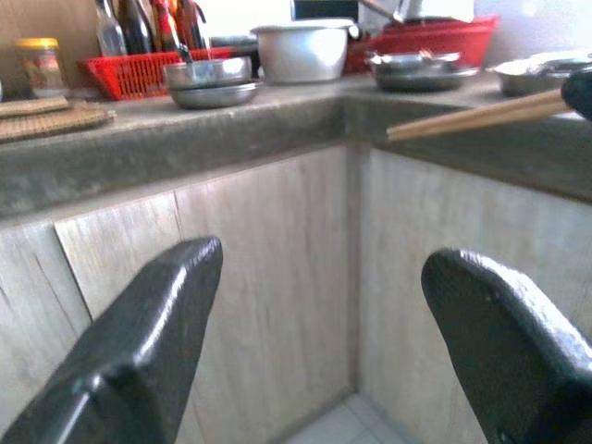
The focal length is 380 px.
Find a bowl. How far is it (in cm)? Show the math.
Location: (301, 51)
Endpoints: (260, 55), (346, 48)
Size in the image = √((346 - 260)² + (55 - 48)²) = 86 px
True size ≈ 19.1 cm
Depth = focal length · true size / size in the image = 380 · 19.1 / 86 = 84.4 cm
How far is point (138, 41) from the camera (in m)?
0.78
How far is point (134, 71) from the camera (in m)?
0.75
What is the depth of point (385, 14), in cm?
82.0
